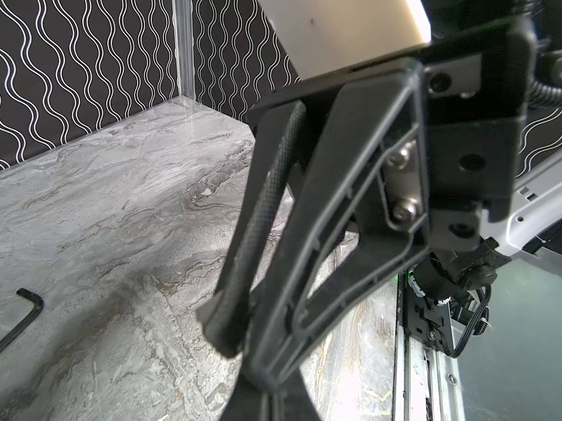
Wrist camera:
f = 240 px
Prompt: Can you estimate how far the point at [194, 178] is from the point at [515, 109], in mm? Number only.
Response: 497

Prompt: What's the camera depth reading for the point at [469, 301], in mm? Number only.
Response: 370

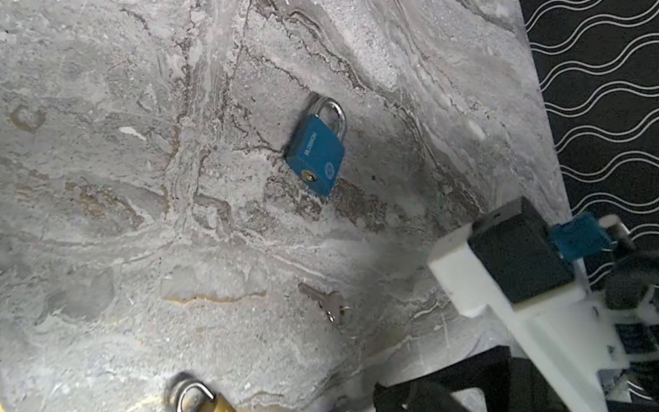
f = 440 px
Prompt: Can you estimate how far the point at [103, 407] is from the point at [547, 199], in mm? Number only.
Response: 544

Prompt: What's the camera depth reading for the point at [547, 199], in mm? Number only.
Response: 600

